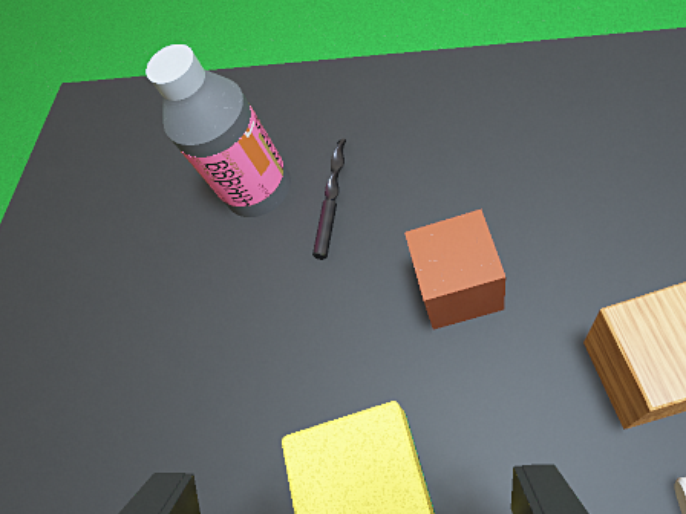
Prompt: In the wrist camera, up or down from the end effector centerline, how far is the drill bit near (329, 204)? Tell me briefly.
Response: 5.1 cm up in the tool frame.

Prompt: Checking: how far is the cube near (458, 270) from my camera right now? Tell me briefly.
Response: Roughly 28.4 cm.

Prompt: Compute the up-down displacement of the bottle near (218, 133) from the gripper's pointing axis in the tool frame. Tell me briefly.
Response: Should be 9.7 cm up.

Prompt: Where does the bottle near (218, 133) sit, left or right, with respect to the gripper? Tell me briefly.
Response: Left, I think.

